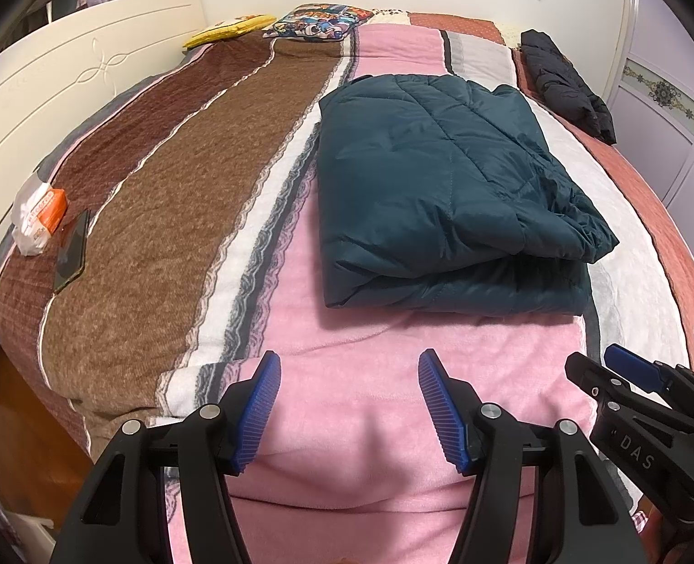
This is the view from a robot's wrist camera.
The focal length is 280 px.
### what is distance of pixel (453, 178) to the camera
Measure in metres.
0.177

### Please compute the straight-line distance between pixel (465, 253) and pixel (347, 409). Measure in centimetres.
13.8

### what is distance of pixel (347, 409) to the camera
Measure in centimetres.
19.1

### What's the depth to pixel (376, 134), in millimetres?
211

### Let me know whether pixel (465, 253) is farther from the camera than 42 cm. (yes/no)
no

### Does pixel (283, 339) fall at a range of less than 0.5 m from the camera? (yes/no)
yes

